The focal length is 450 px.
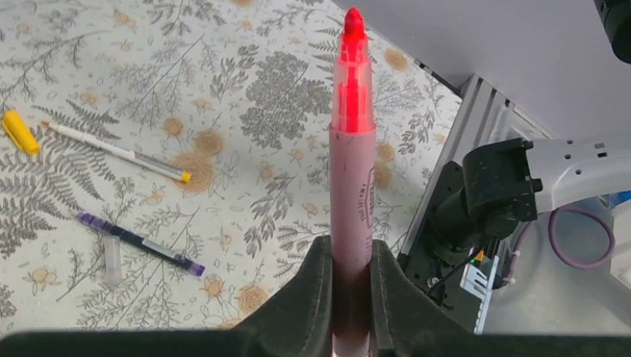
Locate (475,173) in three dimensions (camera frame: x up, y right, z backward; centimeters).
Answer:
(0.5, 16.4, -44.4)

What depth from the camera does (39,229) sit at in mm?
390

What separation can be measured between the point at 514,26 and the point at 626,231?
1.163 feet

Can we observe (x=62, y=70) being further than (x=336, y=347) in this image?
Yes

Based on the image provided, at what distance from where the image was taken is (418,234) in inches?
20.62

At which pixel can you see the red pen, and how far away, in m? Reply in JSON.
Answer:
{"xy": [350, 144], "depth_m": 0.103}

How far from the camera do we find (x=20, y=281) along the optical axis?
36.7 cm

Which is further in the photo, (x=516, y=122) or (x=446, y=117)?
(x=516, y=122)

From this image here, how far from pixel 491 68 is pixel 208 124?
475mm

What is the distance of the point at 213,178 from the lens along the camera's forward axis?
0.47 m

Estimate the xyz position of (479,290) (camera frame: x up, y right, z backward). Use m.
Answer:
(-0.136, 0.199, -0.521)

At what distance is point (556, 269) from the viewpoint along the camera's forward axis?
1.947ft

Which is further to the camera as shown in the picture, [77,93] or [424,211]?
[424,211]

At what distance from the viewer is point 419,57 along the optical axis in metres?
0.76

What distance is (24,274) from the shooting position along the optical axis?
37.1cm

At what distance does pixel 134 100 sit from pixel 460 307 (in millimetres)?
419

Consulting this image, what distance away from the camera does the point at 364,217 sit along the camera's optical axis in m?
0.11

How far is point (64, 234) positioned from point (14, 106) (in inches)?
5.21
